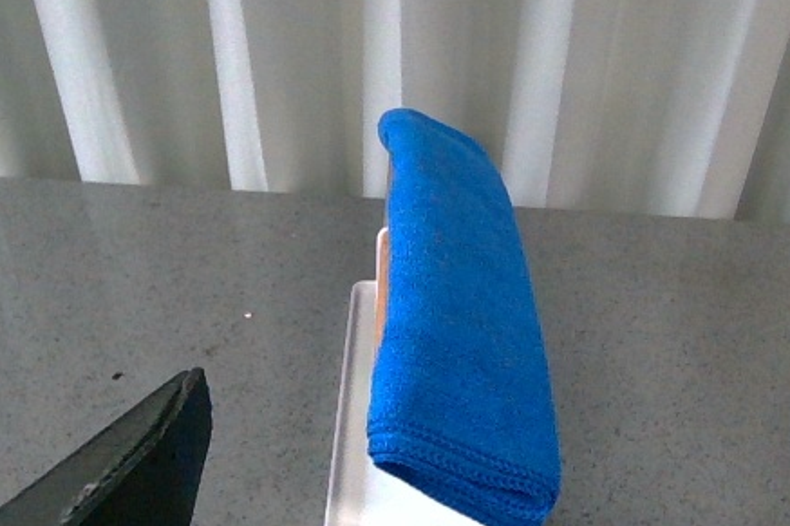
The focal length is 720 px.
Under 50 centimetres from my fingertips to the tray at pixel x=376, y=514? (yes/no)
yes
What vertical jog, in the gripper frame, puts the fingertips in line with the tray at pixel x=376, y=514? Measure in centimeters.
down by 27.1
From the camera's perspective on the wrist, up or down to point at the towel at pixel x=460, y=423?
down
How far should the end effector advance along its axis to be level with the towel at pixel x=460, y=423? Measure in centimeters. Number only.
15.4
